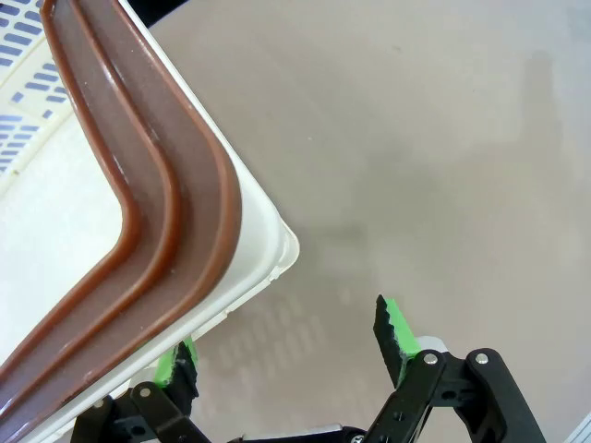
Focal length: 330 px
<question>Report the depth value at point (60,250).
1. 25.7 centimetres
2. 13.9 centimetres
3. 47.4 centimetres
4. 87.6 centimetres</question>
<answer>1.</answer>
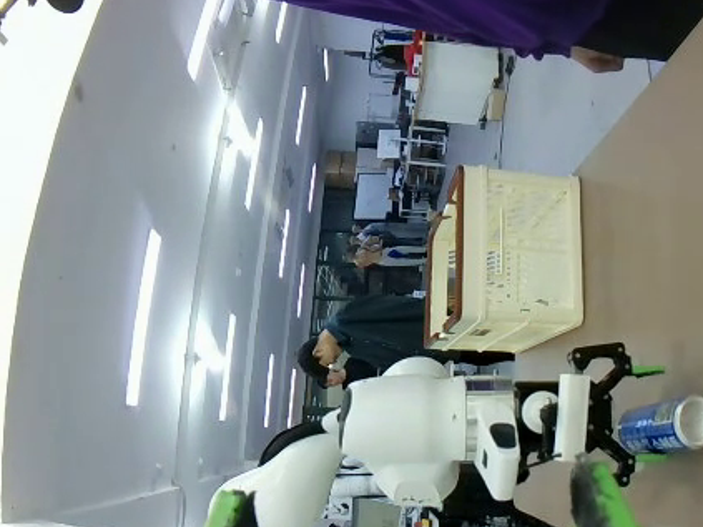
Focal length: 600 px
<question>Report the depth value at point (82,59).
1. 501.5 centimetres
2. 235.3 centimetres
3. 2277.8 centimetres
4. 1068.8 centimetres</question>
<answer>2.</answer>
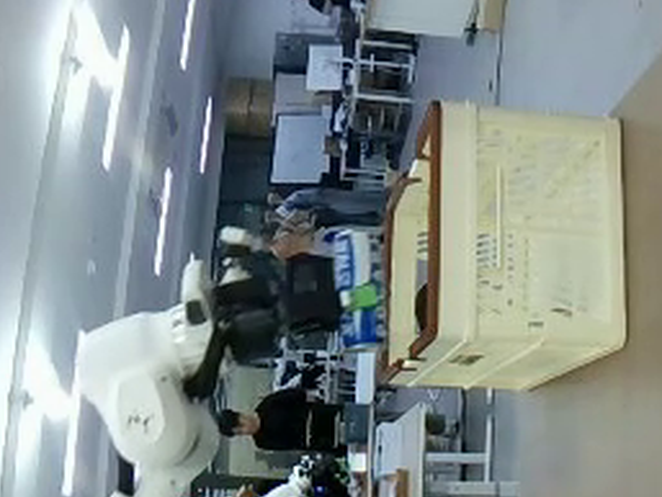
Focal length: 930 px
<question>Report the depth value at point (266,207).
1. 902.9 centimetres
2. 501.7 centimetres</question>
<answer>2.</answer>
